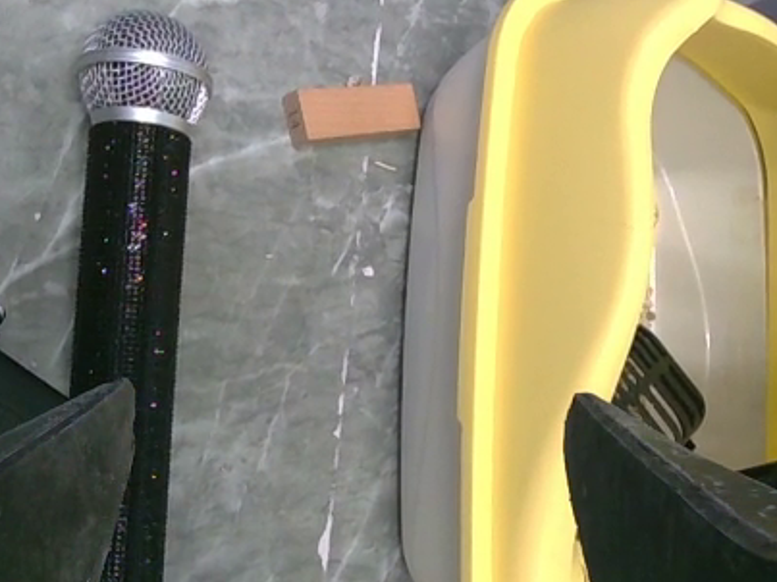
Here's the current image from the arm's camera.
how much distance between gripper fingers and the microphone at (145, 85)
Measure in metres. 0.182
